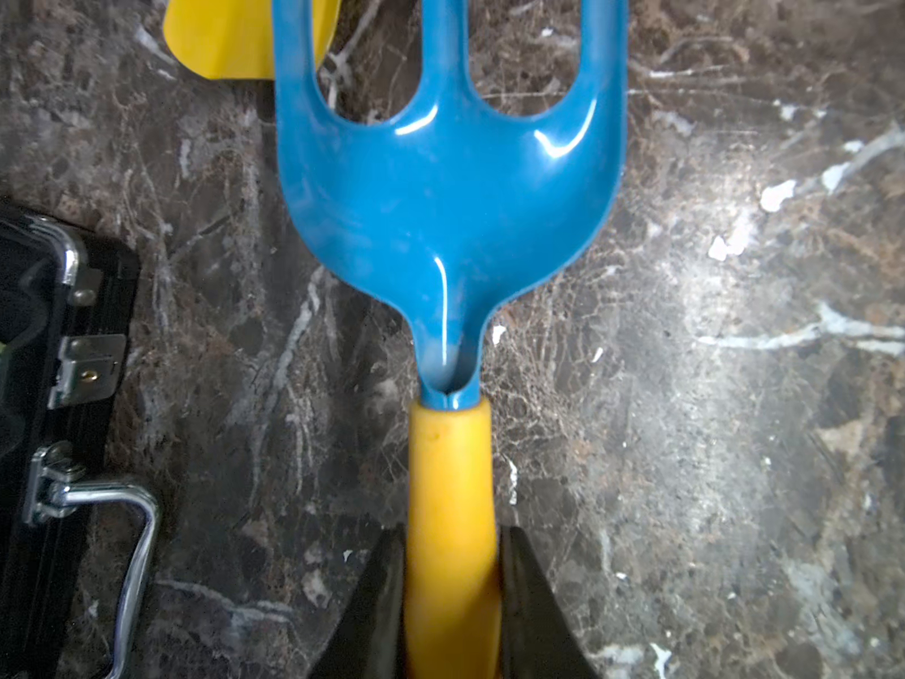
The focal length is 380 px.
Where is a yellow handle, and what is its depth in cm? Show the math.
Location: (452, 571)
Endpoints: (406, 538), (496, 538)
Apparent span = 496 - 406 = 90 px
Physical span ~ 1.8 cm
Depth = focal length * physical span / apparent span = 380 * 1.8 / 90 = 7.6 cm
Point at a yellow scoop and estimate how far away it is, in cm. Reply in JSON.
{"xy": [219, 34], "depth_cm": 14.6}
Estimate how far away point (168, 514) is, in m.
0.184
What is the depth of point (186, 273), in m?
0.176
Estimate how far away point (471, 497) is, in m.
0.075
